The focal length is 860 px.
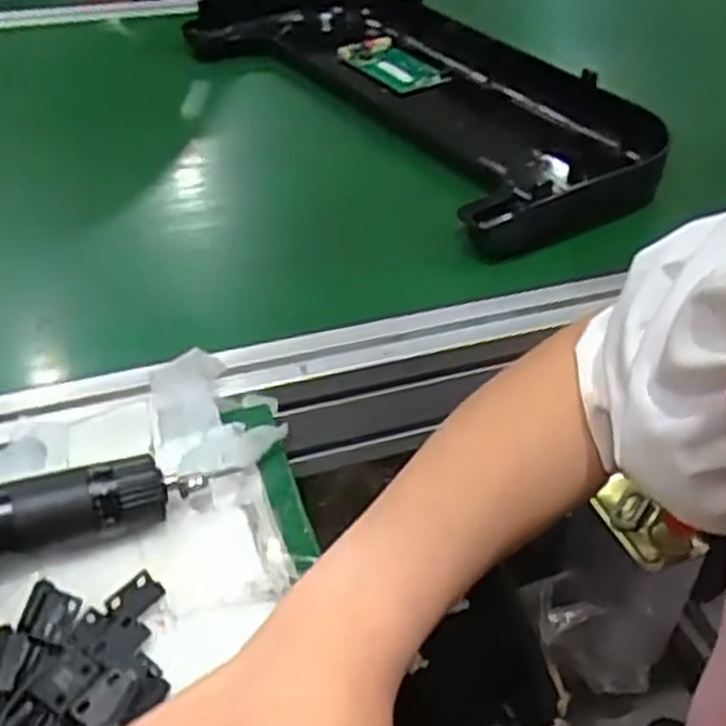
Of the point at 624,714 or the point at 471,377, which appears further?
the point at 624,714

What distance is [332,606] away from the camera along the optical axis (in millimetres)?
304

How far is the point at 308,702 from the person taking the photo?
0.871 feet

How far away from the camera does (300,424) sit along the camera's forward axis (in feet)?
1.700

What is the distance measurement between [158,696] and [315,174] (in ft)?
1.709

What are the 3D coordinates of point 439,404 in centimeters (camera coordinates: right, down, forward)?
(4.9, 2.6, 54.2)

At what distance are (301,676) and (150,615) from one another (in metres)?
0.117

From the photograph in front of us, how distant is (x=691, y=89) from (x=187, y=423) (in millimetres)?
906

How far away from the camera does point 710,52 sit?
1086 mm

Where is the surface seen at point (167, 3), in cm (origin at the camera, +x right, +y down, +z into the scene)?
(-20.1, -36.9, 92.3)

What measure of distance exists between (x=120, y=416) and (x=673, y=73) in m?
0.894

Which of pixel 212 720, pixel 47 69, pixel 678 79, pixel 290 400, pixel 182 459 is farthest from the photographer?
pixel 678 79

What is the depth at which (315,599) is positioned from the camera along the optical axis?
30.7 cm

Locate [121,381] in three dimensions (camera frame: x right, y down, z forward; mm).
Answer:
(-135, 11, 493)

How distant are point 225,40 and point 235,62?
43 mm

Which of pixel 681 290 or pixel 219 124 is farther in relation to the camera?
pixel 219 124

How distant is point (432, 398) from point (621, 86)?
69.3 cm

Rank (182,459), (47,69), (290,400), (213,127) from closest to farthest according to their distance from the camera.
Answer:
1. (182,459)
2. (290,400)
3. (213,127)
4. (47,69)

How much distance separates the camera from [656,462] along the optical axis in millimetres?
312

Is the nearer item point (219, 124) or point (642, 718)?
point (219, 124)

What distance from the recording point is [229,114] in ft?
2.475

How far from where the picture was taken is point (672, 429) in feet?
0.997

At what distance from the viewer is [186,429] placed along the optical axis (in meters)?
0.461
